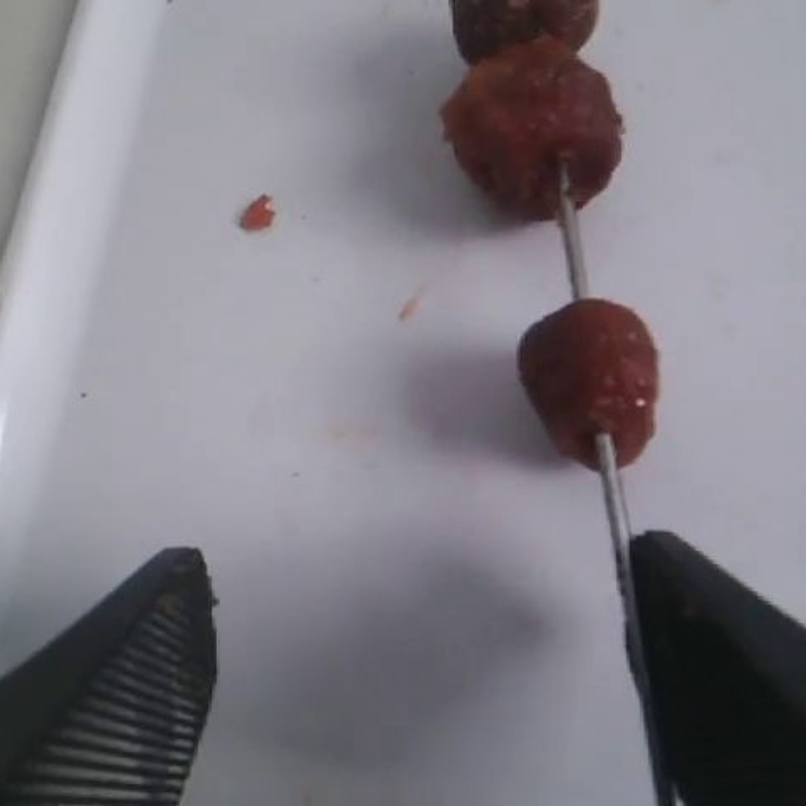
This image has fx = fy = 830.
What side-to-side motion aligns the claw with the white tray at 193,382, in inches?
Just about 1.8 in to the left.

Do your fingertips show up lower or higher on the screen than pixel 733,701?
In the picture, the fingertips appear higher than pixel 733,701.

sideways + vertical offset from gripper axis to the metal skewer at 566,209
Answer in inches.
Go 1.1 in to the right and 1.9 in up.

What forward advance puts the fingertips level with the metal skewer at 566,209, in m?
Looks like 0.044 m.

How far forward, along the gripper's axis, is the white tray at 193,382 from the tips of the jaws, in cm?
I'd say 6.4 cm.

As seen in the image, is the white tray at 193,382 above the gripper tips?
Yes.

